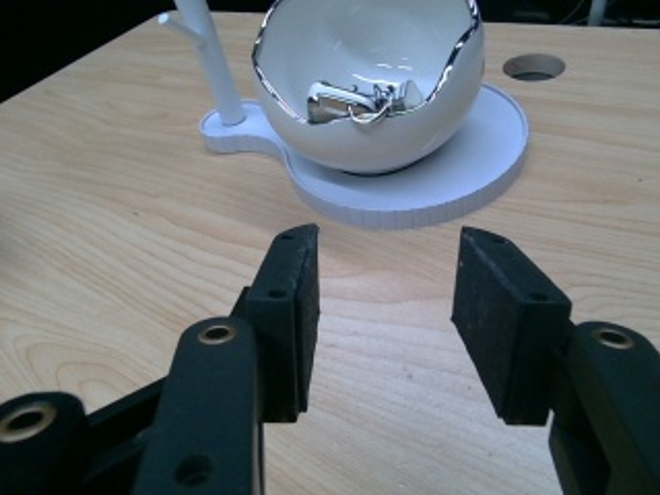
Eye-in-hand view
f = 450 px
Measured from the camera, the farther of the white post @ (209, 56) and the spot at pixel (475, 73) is the white post @ (209, 56).
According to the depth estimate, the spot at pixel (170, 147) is 39 cm from the camera.
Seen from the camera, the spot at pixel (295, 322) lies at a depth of 8 cm.
